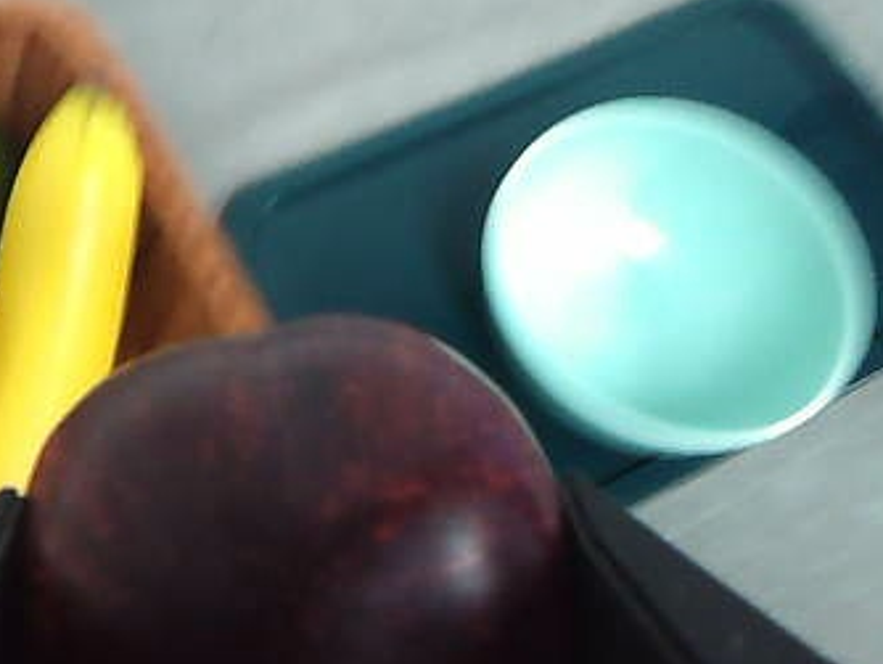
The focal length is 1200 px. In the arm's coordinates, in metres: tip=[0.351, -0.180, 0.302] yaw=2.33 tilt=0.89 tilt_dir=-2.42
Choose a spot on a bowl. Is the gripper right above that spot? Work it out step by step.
Bowl: pixel (680, 281)
Where the gripper would land: (307, 517)
Gap right in the picture ≈ 0.150 m
Gap up in the picture ≈ 0.172 m
Picture right, in the arm's axes = (cos(yaw), sin(yaw)) = (cos(2.33), sin(2.33)) = (-0.688, 0.725)
Picture up, in the arm's axes = (-sin(yaw), cos(yaw)) = (-0.725, -0.688)
Move = gap right · picture right + gap up · picture up = 0.150 · (-0.688, 0.725) + 0.172 · (-0.725, -0.688) = (-0.228, -0.010) m
Goal = tip + move = (0.351, -0.180) + (-0.228, -0.010) = (0.123, -0.190) m
Distance to move = √((-0.228)² + (-0.010)²) = 0.228 m
Lined up (within 0.02 m)? 0.228 ≥ 0.02, so no
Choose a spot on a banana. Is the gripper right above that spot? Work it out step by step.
Banana: pixel (46, 345)
Where the gripper would land: (307, 517)
Gap right in the picture ≈ -0.066 m
Gap up in the picture ≈ 0.111 m
Picture right, in the arm's axes = (cos(yaw), sin(yaw)) = (cos(2.33), sin(2.33)) = (-0.688, 0.725)
Picture up, in the arm's axes = (-sin(yaw), cos(yaw)) = (-0.725, -0.688)
Move = gap right · picture right + gap up · picture up = -0.066 · (-0.688, 0.725) + 0.111 · (-0.725, -0.688) = (-0.035, -0.124) m
Goal = tip + move = (0.351, -0.180) + (-0.035, -0.124) = (0.316, -0.304) m
Distance to move = √((-0.035)² + (-0.124)²) = 0.129 m
Lined up (within 0.02 m)? 0.129 ≥ 0.02, so no
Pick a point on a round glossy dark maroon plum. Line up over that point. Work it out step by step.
Round glossy dark maroon plum: pixel (297, 638)
Where the gripper would land: (307, 517)
Gap right in the picture ≈ -0.002 m
Gap up in the picture ≈ -0.016 m
Picture right, in the arm's axes = (cos(yaw), sin(yaw)) = (cos(2.33), sin(2.33)) = (-0.688, 0.725)
Picture up, in the arm's axes = (-sin(yaw), cos(yaw)) = (-0.725, -0.688)
Move = gap right · picture right + gap up · picture up = -0.002 · (-0.688, 0.725) + (-0.016) · (-0.725, -0.688) = (0.013, 0.010) m
Goal = tip + move = (0.351, -0.180) + (0.013, 0.010) = (0.364, -0.170) m
Distance to move = √(0.013² + 0.010²) = 0.016 m
Lined up before moving (within 0.02 m)? 0.016 < 0.02, so yes
